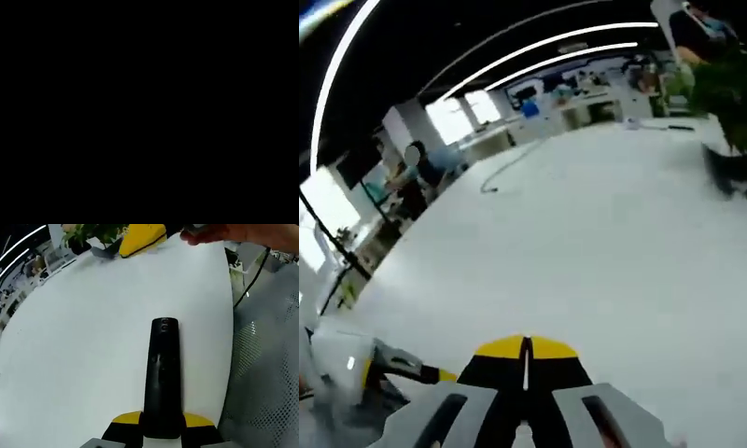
**Question:** Okay, the white table at x=74, y=364 versus the black remote control at x=162, y=375: which one's closer to the camera? Answer in a sentence.
**Answer:** The closer one is the black remote control.

**Question:** Okay, the spot at pixel x=141, y=393 versus the spot at pixel x=147, y=314: which one's closer to the camera? Answer in a sentence.
**Answer:** The closer one is the spot at pixel x=141, y=393.

**Question:** Okay, the spot at pixel x=101, y=259 versus the spot at pixel x=89, y=304: which one's closer to the camera? Answer in a sentence.
**Answer:** The closer one is the spot at pixel x=89, y=304.

**Question:** Okay, the spot at pixel x=220, y=343 versus the spot at pixel x=65, y=330: which one's closer to the camera? Answer in a sentence.
**Answer:** The closer one is the spot at pixel x=220, y=343.

